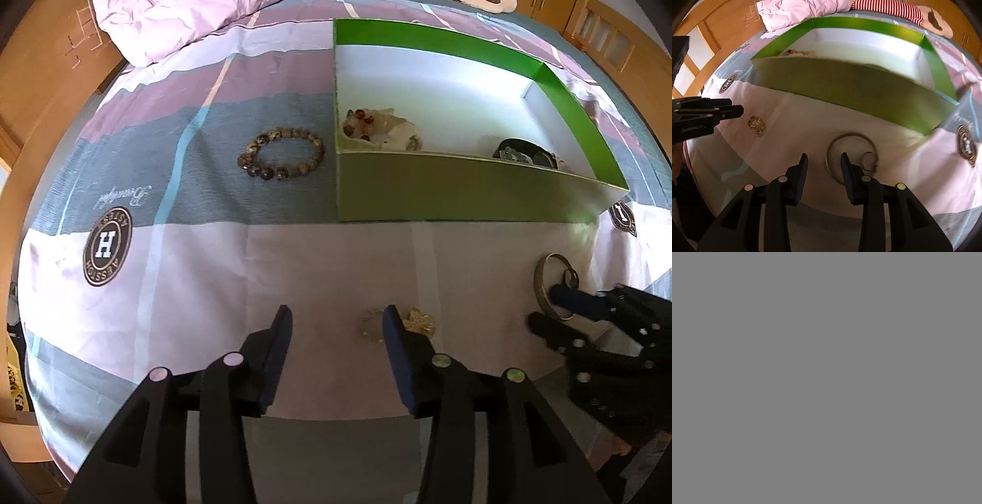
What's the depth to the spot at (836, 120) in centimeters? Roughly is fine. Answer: 15 cm.
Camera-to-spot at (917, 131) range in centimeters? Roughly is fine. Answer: 12 cm.
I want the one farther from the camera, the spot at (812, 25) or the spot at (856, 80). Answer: The spot at (812, 25).
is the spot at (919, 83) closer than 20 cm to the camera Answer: Yes.
